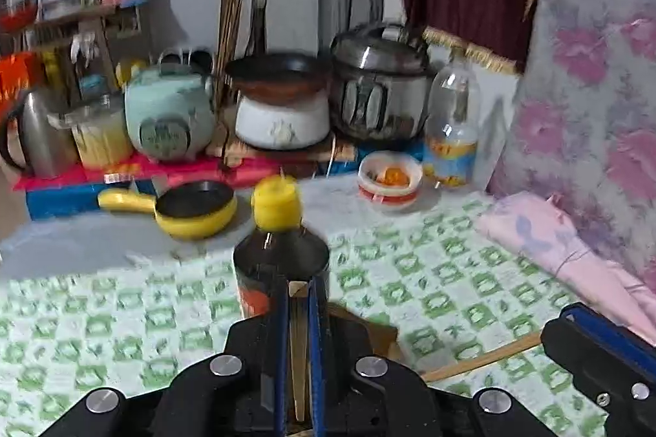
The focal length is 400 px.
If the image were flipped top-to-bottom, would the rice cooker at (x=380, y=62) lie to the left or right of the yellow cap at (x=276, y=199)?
Right
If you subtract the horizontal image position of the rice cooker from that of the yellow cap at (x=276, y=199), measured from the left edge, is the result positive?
No
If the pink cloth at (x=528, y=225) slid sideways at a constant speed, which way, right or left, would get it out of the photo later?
Left
